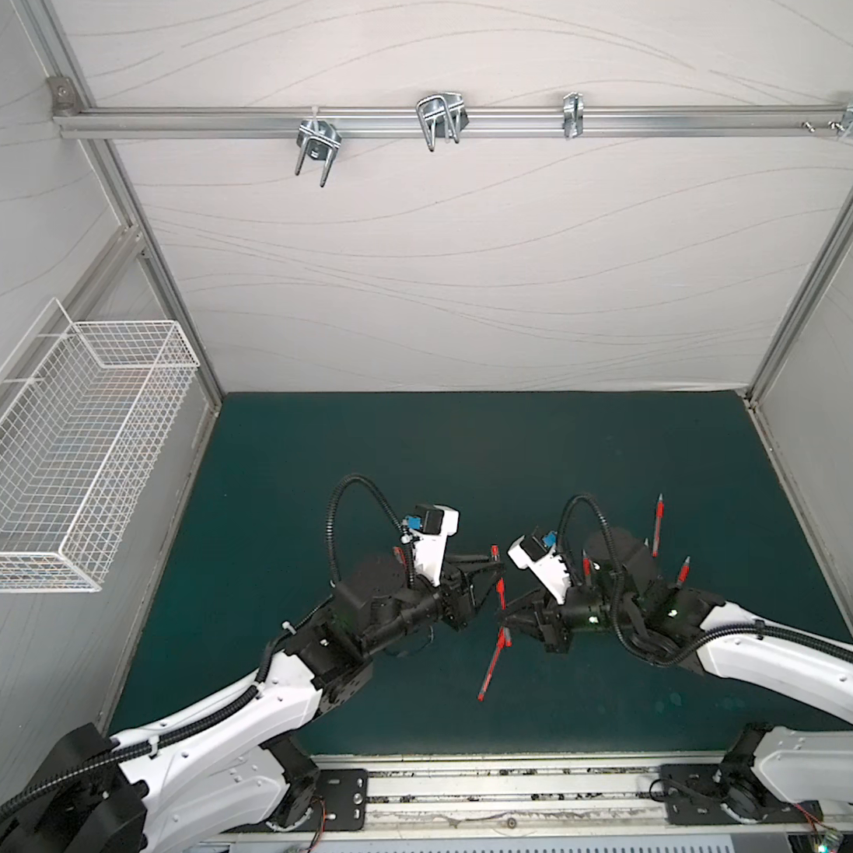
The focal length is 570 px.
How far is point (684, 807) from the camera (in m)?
0.746
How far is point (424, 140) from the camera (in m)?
0.706
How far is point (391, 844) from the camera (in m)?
0.723
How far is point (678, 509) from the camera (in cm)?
105.4
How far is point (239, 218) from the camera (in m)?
0.957
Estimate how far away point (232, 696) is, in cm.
51.7
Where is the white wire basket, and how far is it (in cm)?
(44, 480), 70.0 cm
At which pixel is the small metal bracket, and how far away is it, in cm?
(574, 125), 79.7 cm
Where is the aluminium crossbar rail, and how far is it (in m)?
(68, 121), 0.787 m
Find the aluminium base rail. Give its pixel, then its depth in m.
(411, 798), 0.765 m
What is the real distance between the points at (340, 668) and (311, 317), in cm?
73.0
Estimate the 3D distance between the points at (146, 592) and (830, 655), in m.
1.018
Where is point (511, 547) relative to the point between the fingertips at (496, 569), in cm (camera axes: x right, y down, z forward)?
1.8, -3.4, -2.3
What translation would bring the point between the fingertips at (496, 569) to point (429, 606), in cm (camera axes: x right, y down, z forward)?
-8.3, 2.6, -8.2
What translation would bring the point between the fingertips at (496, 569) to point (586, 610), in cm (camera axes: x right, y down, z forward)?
10.7, 3.7, -6.1
